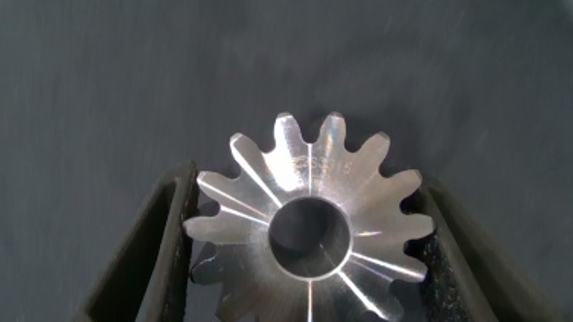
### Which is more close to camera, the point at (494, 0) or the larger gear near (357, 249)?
Should be the larger gear near (357, 249).

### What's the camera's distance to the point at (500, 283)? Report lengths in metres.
The point at (500, 283) sits about 0.089 metres away.

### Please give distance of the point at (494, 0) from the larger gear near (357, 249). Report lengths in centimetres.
It comes to 11.7 centimetres.

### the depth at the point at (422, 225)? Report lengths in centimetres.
Close to 9.8 centimetres.

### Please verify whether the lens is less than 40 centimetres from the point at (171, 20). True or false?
true

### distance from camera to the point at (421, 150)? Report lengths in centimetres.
It's roughly 17.4 centimetres from the lens.

